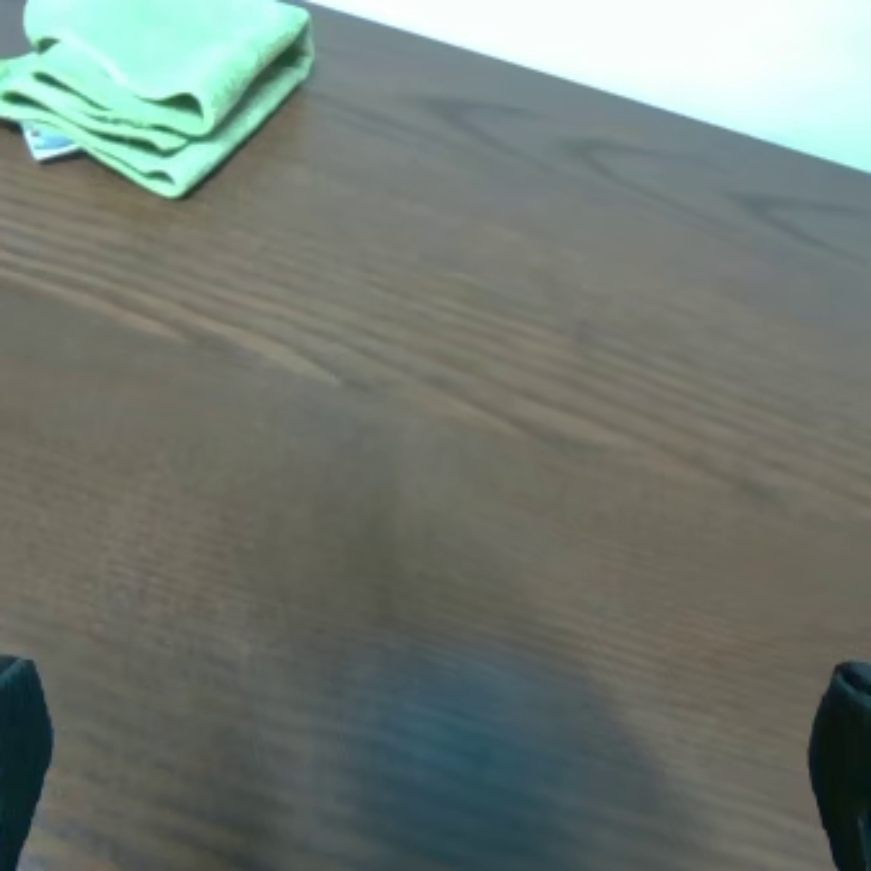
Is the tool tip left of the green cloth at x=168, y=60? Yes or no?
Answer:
no
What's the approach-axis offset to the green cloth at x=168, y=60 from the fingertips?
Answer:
Looks like 13.8 in.
